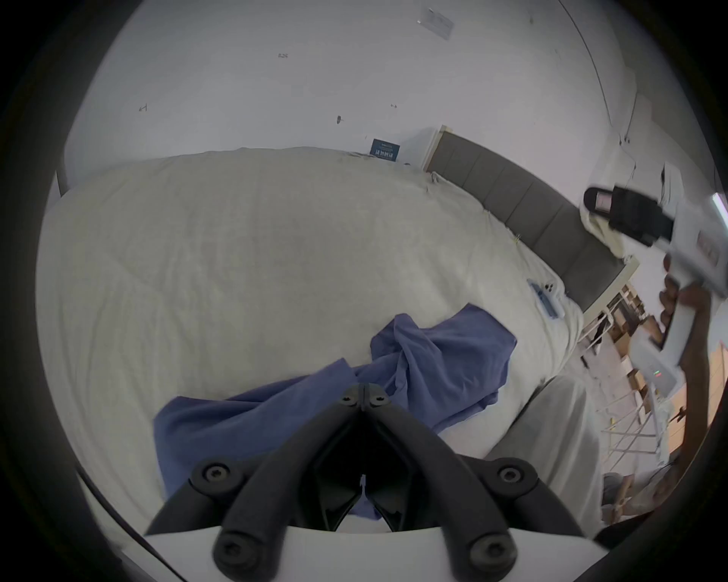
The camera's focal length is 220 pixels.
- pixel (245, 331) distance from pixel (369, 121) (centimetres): 115
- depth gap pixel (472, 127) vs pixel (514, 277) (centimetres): 52
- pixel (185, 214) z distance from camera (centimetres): 31
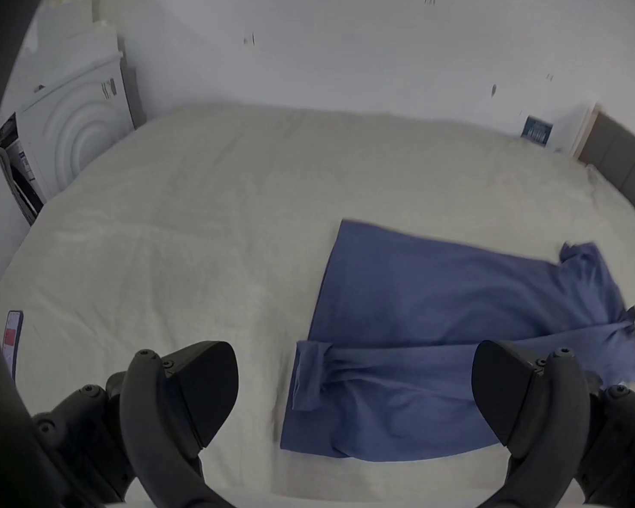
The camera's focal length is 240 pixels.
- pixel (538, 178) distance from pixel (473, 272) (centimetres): 51
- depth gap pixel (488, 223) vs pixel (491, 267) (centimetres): 6
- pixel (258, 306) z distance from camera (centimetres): 29
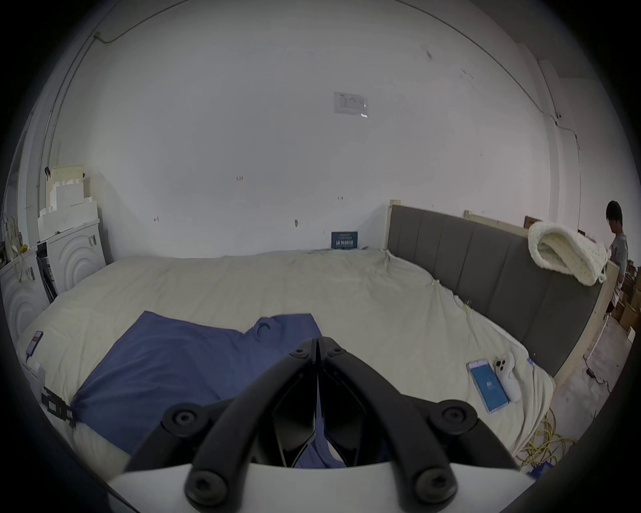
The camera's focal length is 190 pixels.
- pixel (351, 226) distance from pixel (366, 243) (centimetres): 16
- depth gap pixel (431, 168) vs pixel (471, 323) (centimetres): 71
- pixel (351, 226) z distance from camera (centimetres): 119
